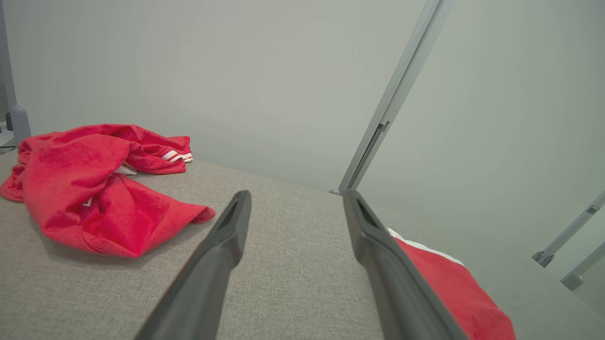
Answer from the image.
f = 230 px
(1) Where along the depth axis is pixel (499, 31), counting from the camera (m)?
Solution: Approx. 0.601 m
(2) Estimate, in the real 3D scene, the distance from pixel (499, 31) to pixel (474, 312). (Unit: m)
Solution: Approx. 0.720 m
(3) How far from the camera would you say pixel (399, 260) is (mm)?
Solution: Approx. 69 mm
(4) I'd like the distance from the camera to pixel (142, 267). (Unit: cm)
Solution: Approx. 20.1 cm
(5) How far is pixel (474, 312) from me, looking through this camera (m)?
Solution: Approx. 0.234 m
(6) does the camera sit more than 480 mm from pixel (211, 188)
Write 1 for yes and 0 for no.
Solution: 0
